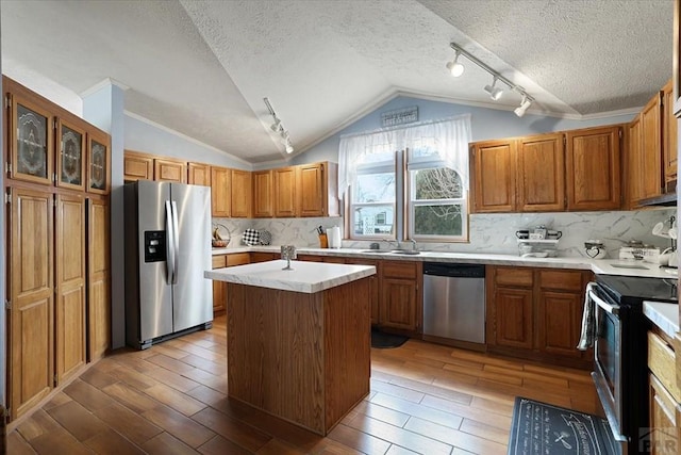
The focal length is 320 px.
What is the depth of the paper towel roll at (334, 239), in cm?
449.2
